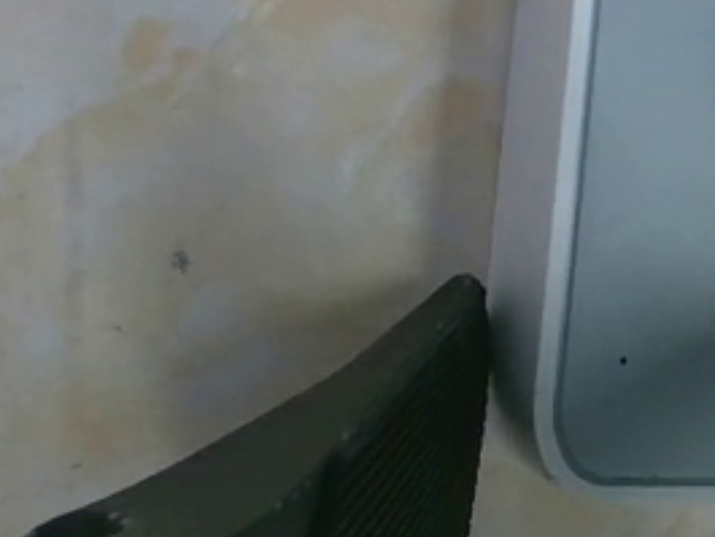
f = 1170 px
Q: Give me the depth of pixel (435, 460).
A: Around 0.115m.
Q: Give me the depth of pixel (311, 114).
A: Around 0.152m.
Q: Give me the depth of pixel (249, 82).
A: Around 0.150m.
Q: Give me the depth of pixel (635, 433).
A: Around 0.138m.
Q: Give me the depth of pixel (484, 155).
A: Around 0.156m.
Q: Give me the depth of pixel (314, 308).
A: Around 0.153m.
